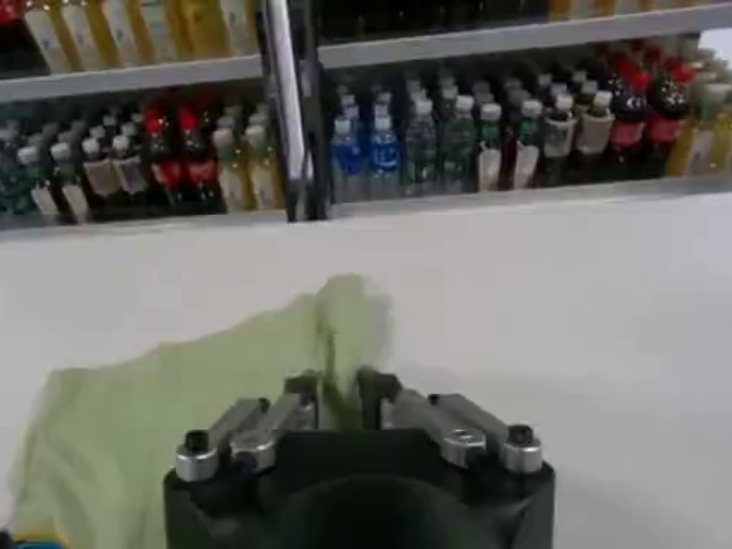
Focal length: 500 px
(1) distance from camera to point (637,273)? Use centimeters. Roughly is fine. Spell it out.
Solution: Twenty-eight centimetres.
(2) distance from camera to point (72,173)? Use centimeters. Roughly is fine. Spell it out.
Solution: One hundred four centimetres.
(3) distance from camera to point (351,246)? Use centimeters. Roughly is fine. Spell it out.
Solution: Thirty-one centimetres.
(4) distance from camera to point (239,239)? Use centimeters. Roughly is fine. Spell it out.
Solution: Thirty-three centimetres.
